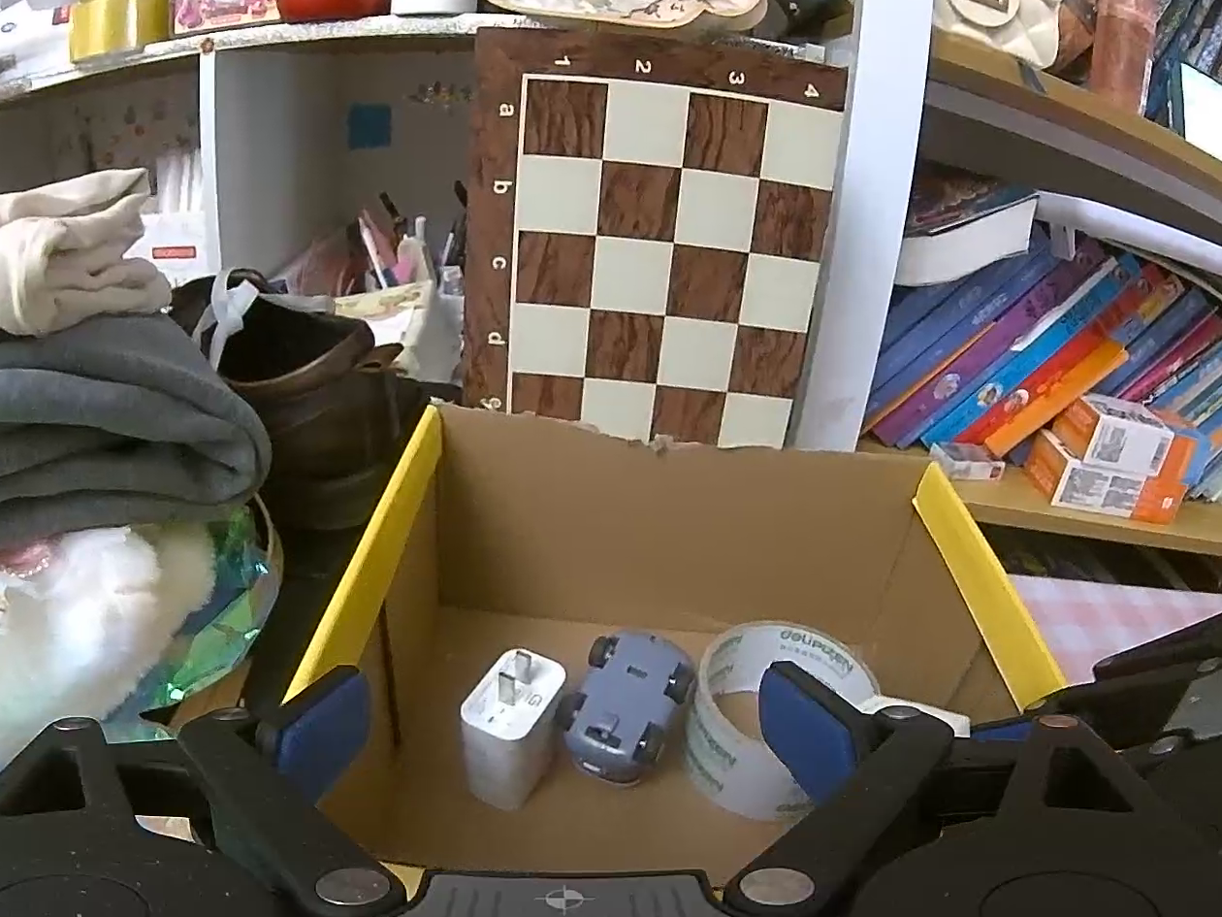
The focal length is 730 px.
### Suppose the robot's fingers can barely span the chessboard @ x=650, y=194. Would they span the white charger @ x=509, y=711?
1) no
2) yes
2

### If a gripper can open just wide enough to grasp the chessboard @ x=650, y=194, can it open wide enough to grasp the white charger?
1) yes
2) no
1

